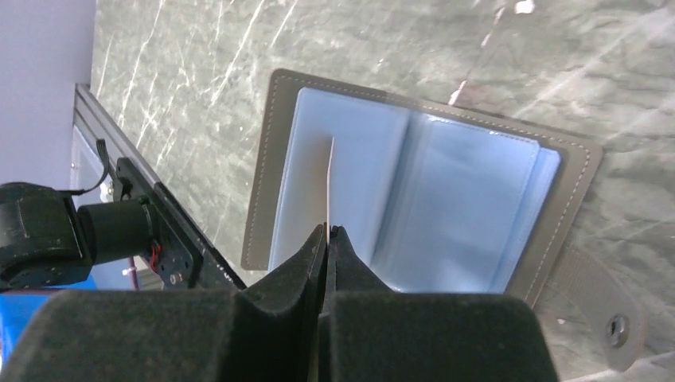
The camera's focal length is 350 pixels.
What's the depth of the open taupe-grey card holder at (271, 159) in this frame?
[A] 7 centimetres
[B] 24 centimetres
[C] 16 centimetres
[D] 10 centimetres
C

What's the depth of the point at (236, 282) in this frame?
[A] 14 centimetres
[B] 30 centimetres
B

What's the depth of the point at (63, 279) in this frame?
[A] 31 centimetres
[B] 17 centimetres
A

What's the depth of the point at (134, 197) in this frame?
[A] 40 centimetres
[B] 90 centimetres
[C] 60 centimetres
A

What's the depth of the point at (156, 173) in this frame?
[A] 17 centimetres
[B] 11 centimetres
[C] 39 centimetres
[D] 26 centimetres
C

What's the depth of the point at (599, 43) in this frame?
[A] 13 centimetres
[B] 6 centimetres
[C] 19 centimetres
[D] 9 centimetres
A

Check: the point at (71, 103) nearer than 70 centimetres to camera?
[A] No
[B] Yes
B

